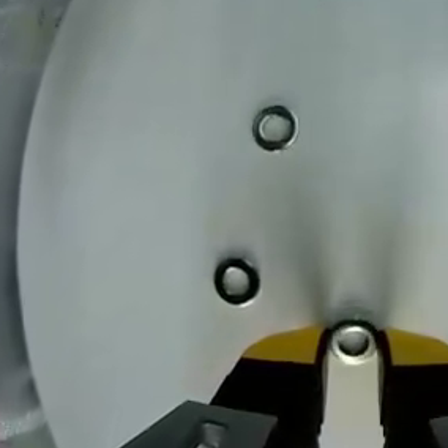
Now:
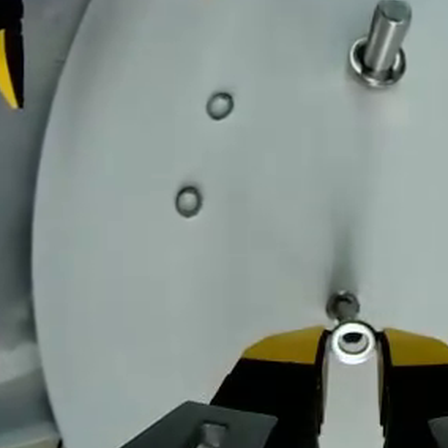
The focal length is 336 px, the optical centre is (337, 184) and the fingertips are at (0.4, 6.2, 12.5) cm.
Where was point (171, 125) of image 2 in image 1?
[204, 142]
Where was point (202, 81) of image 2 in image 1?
[246, 87]
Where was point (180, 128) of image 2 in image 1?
[217, 145]
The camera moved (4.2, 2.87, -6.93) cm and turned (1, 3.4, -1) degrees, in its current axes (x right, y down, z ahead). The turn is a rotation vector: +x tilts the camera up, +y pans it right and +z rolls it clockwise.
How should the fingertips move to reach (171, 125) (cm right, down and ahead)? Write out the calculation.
In image 1: (204, 142)
Lens distortion: too large to triangulate
Estimated depth: about 19.9 cm
Right of the camera: about -10.9 cm
Down from the camera: about -3.9 cm
Offset = (right, down, depth) - fingertips = (-10.9, -3.9, 19.9) - (0.4, 6.2, 12.5) = (-11.3, -10.1, 7.4) cm
Between the fingers? no
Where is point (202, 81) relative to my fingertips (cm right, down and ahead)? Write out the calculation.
In image 1: (246, 87)
Lens distortion: too large to triangulate
Estimated depth: about 20.5 cm
Right of the camera: about -9.0 cm
Down from the camera: about -6.9 cm
Offset = (right, down, depth) - fingertips = (-9.0, -6.9, 20.5) - (0.4, 6.2, 12.5) = (-9.4, -13.1, 8.0) cm
Between the fingers? no
